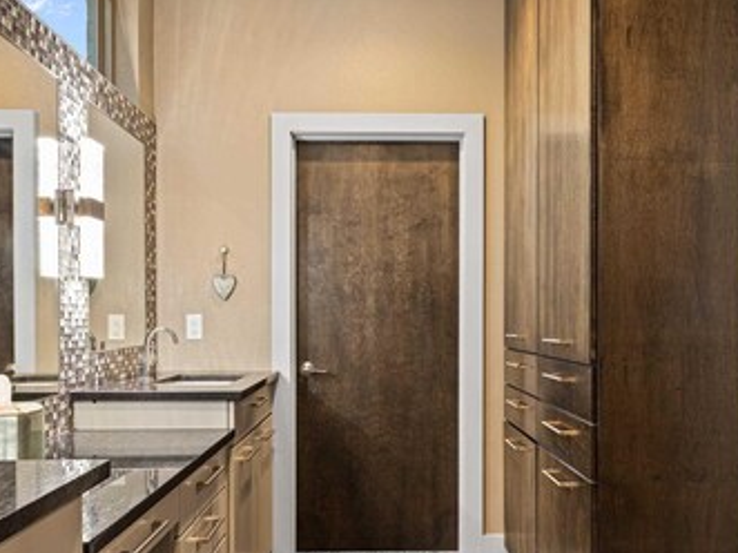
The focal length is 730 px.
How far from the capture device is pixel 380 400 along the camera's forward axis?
11.6 feet

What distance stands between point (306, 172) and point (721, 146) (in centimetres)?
205

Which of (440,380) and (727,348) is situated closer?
(727,348)

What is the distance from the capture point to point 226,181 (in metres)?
3.53

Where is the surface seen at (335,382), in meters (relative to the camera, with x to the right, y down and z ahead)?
(-0.16, 0.52, 3.56)

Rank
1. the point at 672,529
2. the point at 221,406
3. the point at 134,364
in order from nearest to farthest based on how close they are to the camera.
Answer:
1. the point at 672,529
2. the point at 221,406
3. the point at 134,364

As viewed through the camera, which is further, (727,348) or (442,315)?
(442,315)

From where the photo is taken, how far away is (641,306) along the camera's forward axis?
2.00m

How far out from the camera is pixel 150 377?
125 inches

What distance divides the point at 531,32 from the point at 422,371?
1597 millimetres

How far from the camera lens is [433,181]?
3.59 meters

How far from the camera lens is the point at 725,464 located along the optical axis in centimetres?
196

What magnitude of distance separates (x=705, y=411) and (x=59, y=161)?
213cm

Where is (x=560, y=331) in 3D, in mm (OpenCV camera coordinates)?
(620, 179, 2328)

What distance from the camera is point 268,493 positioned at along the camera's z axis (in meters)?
3.14

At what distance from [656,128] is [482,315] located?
1.54 metres

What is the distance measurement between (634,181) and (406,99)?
170 cm

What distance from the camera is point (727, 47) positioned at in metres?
2.04

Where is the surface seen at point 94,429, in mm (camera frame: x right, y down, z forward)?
(-909, 513, 2437)

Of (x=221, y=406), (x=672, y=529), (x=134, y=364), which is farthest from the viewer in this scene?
(x=134, y=364)

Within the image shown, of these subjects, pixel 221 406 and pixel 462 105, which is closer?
pixel 221 406

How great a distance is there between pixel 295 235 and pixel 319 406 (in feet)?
2.76

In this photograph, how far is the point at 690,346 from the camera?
6.53 feet
